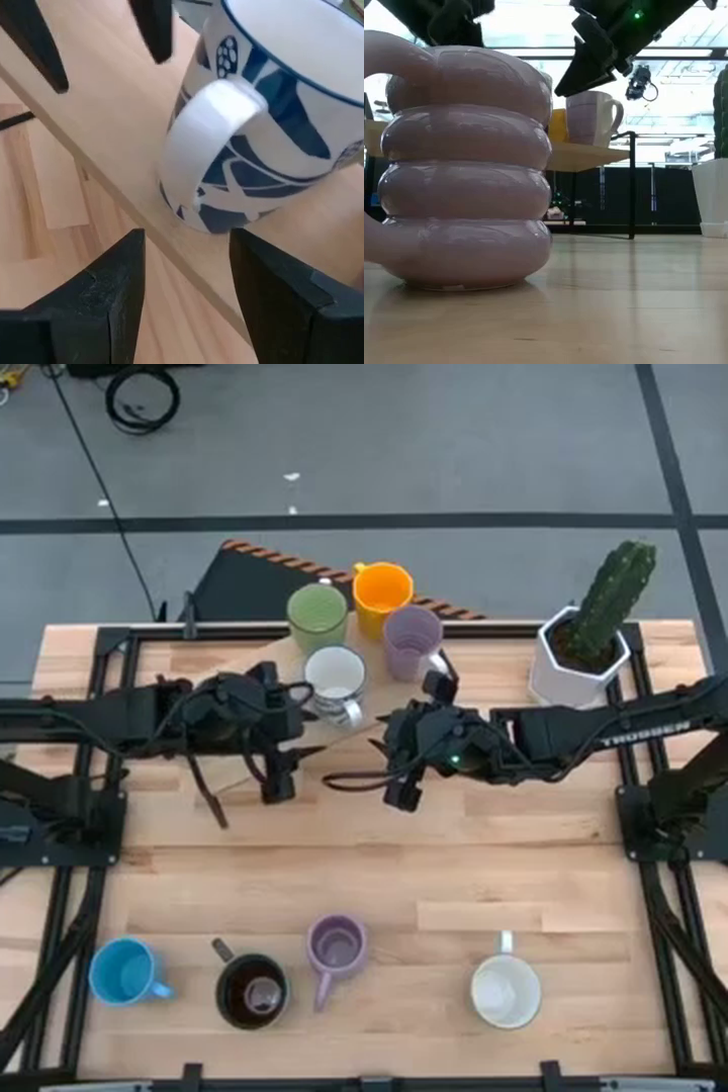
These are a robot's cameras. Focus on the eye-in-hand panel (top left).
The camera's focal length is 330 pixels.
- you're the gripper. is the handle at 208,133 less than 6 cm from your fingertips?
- yes
